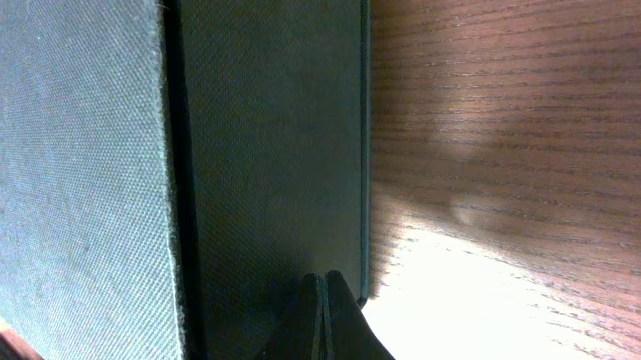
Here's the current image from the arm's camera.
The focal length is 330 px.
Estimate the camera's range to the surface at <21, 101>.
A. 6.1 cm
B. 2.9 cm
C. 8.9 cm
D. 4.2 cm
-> C
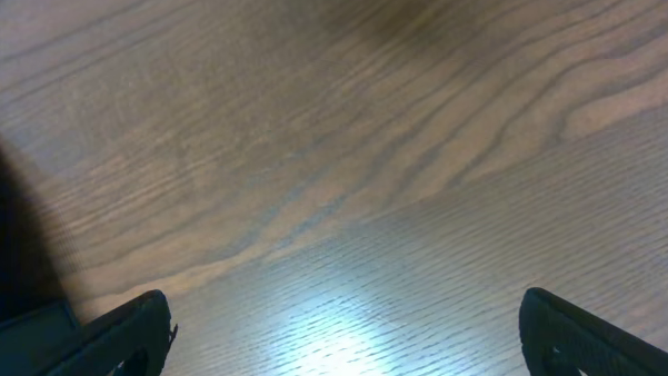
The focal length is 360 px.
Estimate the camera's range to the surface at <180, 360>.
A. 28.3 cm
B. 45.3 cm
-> A
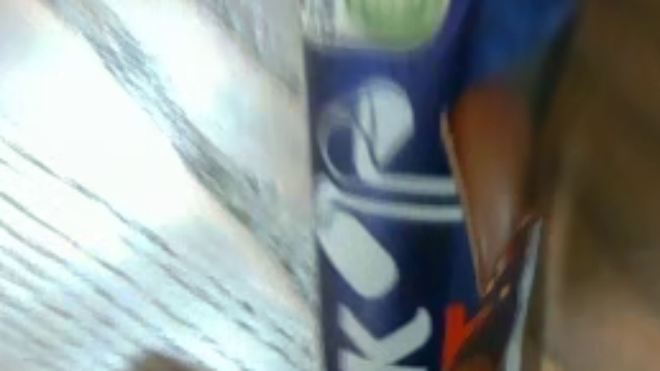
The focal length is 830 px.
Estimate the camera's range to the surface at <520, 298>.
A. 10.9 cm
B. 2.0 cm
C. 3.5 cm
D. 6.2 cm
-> A
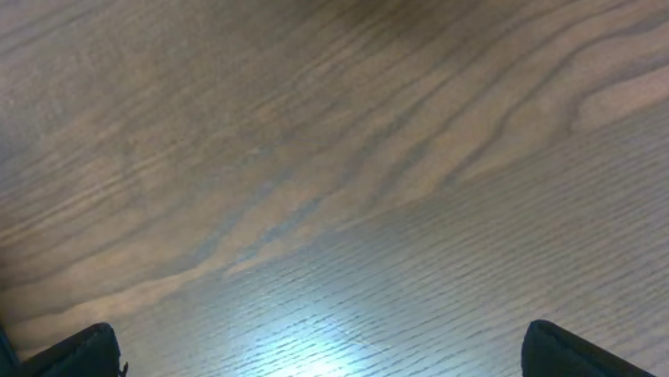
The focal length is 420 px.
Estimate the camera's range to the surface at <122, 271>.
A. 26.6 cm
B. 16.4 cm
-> A
